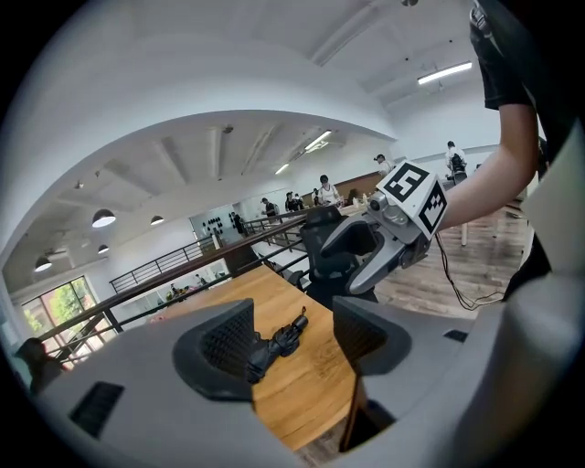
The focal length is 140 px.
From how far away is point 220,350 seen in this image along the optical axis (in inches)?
2.00

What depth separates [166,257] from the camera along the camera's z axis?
4.291 metres

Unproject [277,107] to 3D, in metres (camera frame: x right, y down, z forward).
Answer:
(-0.157, -1.298, 1.139)

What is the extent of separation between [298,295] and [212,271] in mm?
5089

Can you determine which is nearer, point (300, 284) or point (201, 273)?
point (300, 284)

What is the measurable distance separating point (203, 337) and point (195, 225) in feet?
19.638

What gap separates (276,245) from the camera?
4.096m

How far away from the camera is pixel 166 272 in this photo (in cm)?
81.1

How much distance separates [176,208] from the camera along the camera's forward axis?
439.2 centimetres

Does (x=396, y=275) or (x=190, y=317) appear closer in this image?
(x=190, y=317)

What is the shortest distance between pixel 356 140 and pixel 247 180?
437.1cm

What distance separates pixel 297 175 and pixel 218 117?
5278 millimetres

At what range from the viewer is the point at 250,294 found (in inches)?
27.89

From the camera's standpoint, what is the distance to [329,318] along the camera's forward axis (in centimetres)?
41.9

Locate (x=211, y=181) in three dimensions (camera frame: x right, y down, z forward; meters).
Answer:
(-3.270, -2.053, 4.930)

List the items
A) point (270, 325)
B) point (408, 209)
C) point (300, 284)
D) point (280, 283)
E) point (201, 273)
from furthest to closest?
point (201, 273)
point (300, 284)
point (280, 283)
point (270, 325)
point (408, 209)

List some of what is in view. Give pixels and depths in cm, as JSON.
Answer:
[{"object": "umbrella", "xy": [280, 342], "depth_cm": 32.7}]

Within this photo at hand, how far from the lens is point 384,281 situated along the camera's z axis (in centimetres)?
139.8
